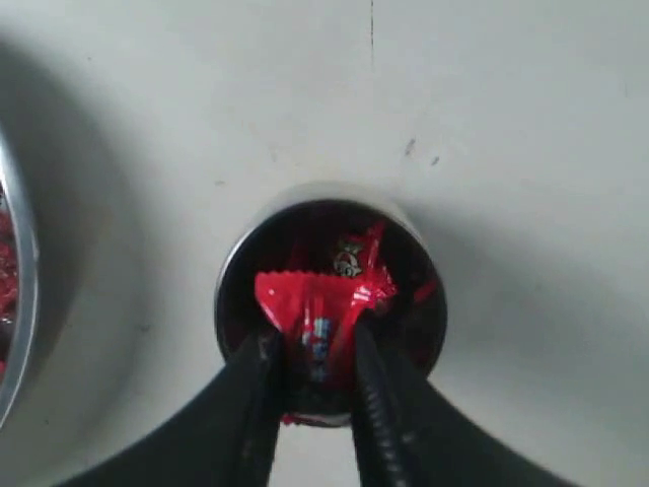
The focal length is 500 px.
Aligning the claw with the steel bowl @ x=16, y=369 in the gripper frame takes 11.1 centimetres left and 4.3 centimetres down.
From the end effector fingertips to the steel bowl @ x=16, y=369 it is 13.1 centimetres.
